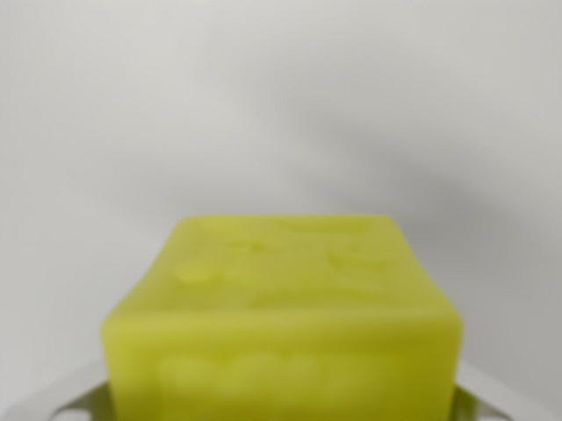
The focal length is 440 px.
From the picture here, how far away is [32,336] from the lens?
30.5 centimetres

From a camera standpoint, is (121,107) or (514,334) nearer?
(121,107)

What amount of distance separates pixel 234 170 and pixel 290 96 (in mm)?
55

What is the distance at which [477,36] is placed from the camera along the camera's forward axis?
9.74 inches

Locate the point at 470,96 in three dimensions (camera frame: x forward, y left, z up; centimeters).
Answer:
(25.7, -10.5, 6.6)

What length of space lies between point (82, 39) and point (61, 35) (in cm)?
1.2

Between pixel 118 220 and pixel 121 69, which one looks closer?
pixel 121 69

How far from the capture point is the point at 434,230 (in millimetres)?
281

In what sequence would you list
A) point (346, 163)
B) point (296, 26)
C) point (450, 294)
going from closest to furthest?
point (296, 26) < point (346, 163) < point (450, 294)

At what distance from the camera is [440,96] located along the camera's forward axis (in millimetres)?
257

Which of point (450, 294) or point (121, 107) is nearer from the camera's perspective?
point (121, 107)

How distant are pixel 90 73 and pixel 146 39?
38 mm

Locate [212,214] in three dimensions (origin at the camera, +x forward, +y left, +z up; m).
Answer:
(0.278, 0.047, -0.002)

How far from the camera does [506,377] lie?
12.28 inches

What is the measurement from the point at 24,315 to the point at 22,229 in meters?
0.062

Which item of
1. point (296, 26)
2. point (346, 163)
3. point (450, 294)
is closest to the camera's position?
point (296, 26)

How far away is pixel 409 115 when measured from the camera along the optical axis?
260 mm

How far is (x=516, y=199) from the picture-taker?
0.275 meters

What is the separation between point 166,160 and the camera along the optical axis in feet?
0.882

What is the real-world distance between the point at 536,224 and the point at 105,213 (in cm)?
26.9

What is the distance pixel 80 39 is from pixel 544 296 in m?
0.325

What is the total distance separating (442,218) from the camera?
278 millimetres

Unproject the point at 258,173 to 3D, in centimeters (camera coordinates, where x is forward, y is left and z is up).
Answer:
(27.0, 1.8, 2.4)
